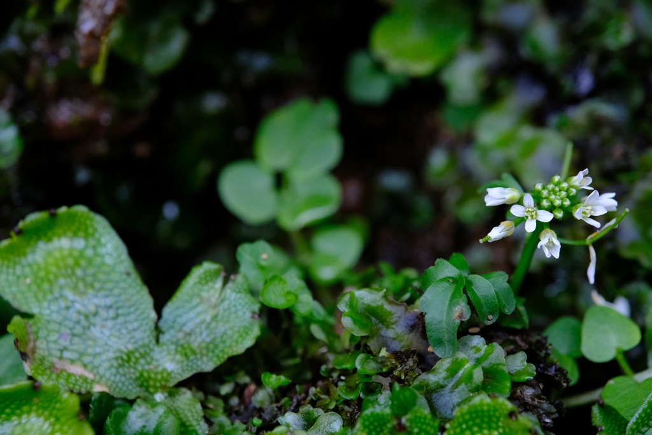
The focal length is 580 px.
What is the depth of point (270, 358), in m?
0.083
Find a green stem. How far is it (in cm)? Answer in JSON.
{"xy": [524, 260], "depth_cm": 7.7}
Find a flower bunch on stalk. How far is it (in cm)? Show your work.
Pixel: (550, 209)
Opposite edges: (488, 206), (616, 208)
Apparent size = √((616 − 488)² + (208 − 206)²) = 128 px
True size ≈ 1.6 cm
Depth = focal length × true size / apparent size = 580 × 1.6 / 128 = 7.2 cm
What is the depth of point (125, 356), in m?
0.077
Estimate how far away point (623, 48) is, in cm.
11.1
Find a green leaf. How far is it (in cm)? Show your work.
Pixel: (381, 321)
Opposite edges: (340, 299), (427, 346)
Apparent size = √((427 − 340)² + (346 − 299)²) = 99 px
True size ≈ 1.2 cm
Depth = focal length × true size / apparent size = 580 × 1.2 / 99 = 7.0 cm
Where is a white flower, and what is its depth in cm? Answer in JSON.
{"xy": [531, 213], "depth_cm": 7.0}
